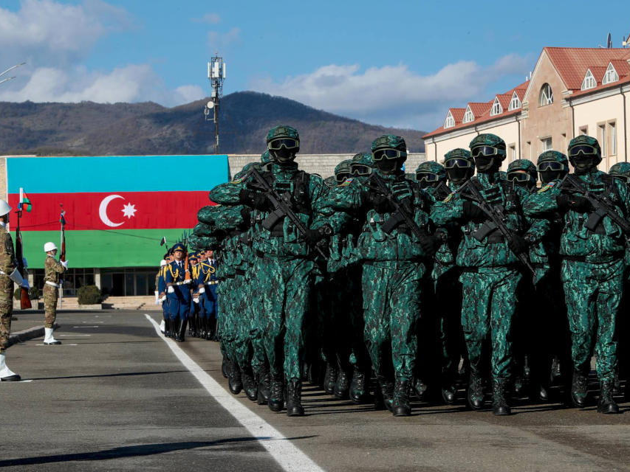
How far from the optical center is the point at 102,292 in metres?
74.2

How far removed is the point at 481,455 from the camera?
7623 millimetres

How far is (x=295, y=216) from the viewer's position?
1023 cm

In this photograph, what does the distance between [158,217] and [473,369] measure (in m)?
62.4

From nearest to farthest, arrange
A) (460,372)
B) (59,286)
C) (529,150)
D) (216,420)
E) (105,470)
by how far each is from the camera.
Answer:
(105,470) < (216,420) < (460,372) < (59,286) < (529,150)

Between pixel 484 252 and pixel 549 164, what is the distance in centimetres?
177

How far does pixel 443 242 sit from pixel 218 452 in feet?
11.5

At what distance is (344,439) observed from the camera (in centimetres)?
843

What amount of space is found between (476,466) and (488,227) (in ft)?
11.9

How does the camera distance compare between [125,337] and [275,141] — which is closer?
[275,141]

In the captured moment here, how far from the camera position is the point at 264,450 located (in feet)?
25.8

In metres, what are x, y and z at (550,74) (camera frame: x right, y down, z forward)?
(11.79, -8.07, 60.69)

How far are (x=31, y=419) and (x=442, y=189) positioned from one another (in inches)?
191

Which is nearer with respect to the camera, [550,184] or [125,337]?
[550,184]

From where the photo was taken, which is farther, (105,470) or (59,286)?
(59,286)

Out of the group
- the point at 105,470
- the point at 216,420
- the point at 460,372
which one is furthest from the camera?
the point at 460,372

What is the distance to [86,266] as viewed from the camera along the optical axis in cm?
7165

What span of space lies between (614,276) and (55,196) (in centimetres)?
6309

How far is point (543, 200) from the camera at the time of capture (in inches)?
414

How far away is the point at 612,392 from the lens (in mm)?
10104

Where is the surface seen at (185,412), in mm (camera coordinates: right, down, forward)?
(-1102, 1508, 10346)

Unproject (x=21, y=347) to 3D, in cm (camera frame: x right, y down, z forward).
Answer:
(-527, 201, 2176)

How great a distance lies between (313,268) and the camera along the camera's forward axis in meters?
10.4
